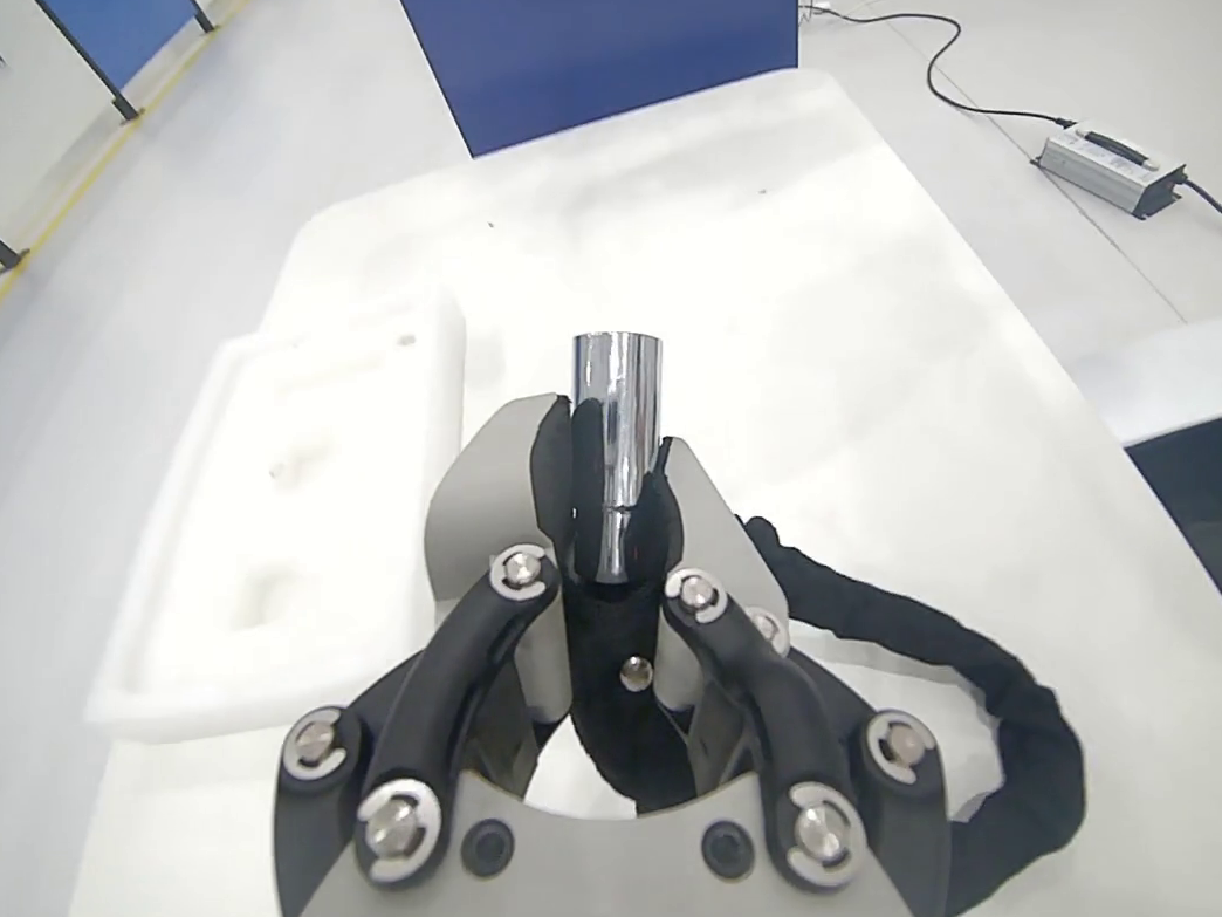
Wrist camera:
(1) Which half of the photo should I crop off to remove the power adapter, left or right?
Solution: right
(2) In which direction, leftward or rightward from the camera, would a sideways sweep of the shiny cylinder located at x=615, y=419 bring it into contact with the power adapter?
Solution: rightward
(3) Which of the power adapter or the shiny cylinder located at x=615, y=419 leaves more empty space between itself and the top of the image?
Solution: the shiny cylinder
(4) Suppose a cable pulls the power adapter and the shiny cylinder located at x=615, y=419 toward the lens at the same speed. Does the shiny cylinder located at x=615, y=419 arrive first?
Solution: yes
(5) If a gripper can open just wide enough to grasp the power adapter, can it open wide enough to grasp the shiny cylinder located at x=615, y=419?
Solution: yes
